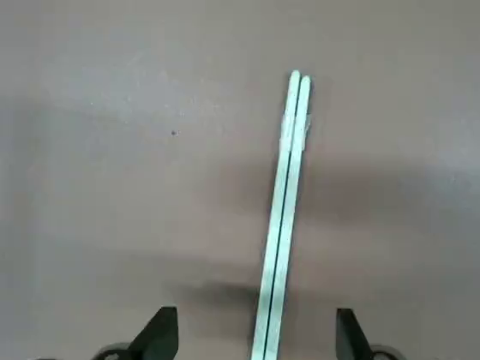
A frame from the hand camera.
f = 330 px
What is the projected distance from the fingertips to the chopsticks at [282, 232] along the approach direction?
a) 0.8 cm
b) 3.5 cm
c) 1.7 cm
b)
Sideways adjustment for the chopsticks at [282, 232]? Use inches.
right 0.4 in
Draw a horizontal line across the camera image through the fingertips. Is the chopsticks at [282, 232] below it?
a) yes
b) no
b)
